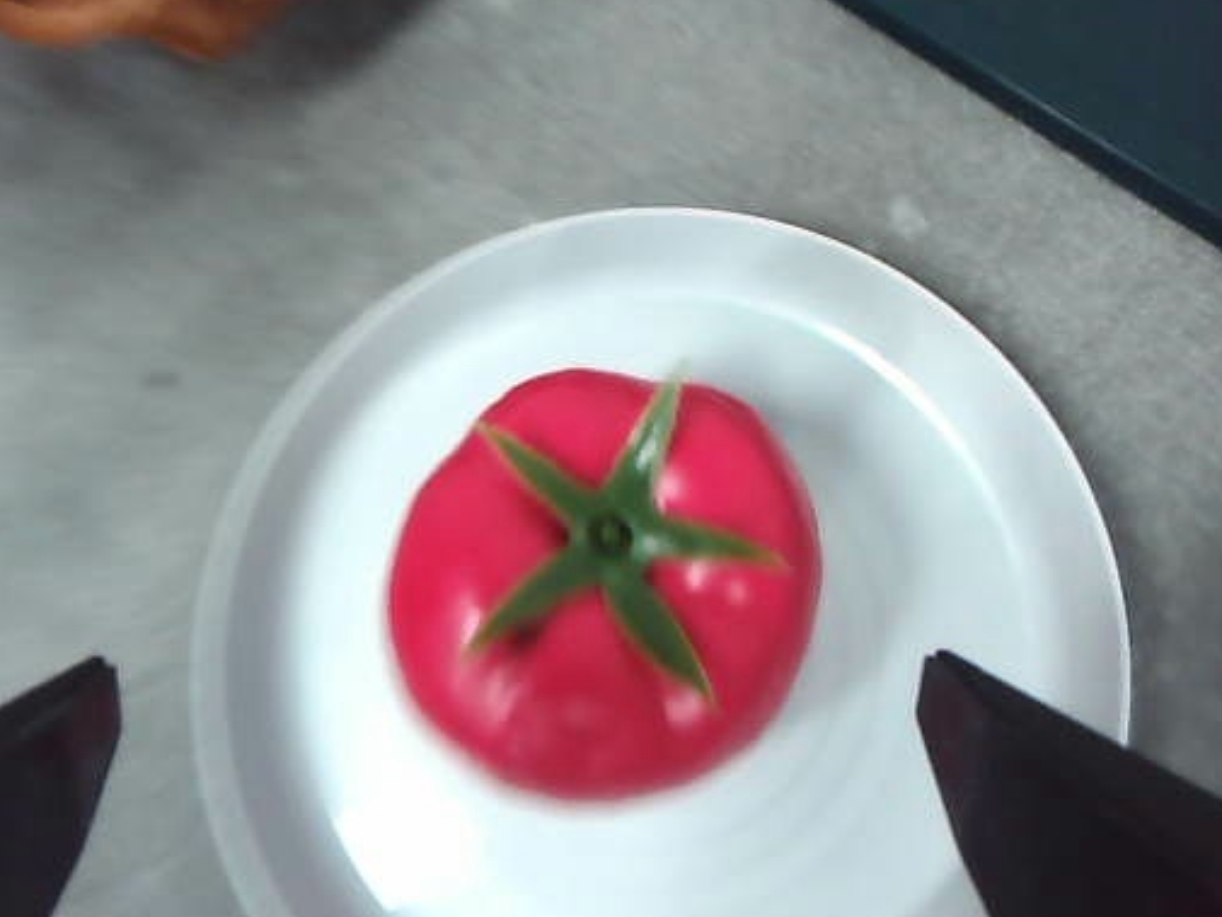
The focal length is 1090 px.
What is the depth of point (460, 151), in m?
0.283
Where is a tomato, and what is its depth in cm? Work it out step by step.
Position in the image: (608, 562)
Endpoints: (575, 796), (632, 379)
Apparent size = √((632 - 575)² + (796 - 379)²) = 421 px
True size ≈ 7.2 cm
Depth = focal length × true size / apparent size = 1090 × 7.2 / 421 = 18.6 cm
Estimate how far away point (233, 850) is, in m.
0.228
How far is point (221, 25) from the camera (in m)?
0.296
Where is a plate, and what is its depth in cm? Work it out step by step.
Position in the image: (792, 879)
Endpoints: (199, 609), (1121, 609)
Apparent size = 1121 - 199 = 922 px
True size ≈ 18.8 cm
Depth = focal length × true size / apparent size = 1090 × 18.8 / 922 = 22.2 cm
